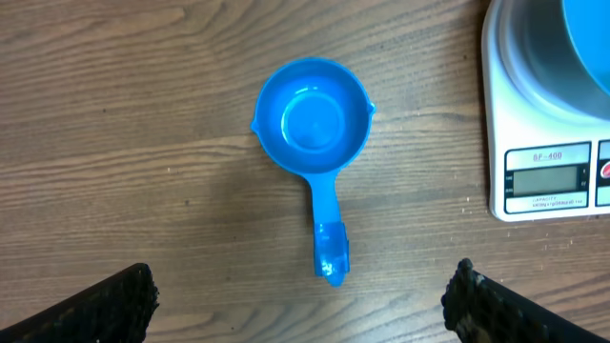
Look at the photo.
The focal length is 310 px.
**Question:** Camera-to-small blue scoop @ x=313, y=120 range? Answer in a sentence.
**Answer:** From where the picture was taken, the small blue scoop @ x=313, y=120 is about 27.2 cm away.

**Question:** Let me know the depth of the spot at x=140, y=60. Answer in a sentence.
**Answer:** Measured from the camera, the spot at x=140, y=60 is 28.1 cm away.

**Question:** The small blue scoop @ x=313, y=120 from the spot at x=131, y=313, distance? Answer in a sentence.
**Answer:** The actual distance between the small blue scoop @ x=313, y=120 and the spot at x=131, y=313 is close to 21.3 cm.

**Question:** From the spot at x=140, y=60, how far is the spot at x=435, y=227? Answer in a sentence.
**Answer:** The distance of the spot at x=140, y=60 from the spot at x=435, y=227 is about 30.7 cm.

**Question:** Does the camera see the spot at x=512, y=330 at a greater distance than the spot at x=435, y=227? Return a boolean.
**Answer:** False

**Question:** If you stretched a string from the spot at x=209, y=37 straight to the spot at x=512, y=330, how long would it be? Answer in a sentence.
**Answer:** The spot at x=209, y=37 and the spot at x=512, y=330 sit about 29.3 cm from each other.

**Question:** Which of the spot at x=209, y=37 and the spot at x=131, y=313 is at the greater distance from the camera? Answer in a sentence.
**Answer:** Of the spot at x=209, y=37 and the spot at x=131, y=313, the camera is farther from the spot at x=209, y=37.

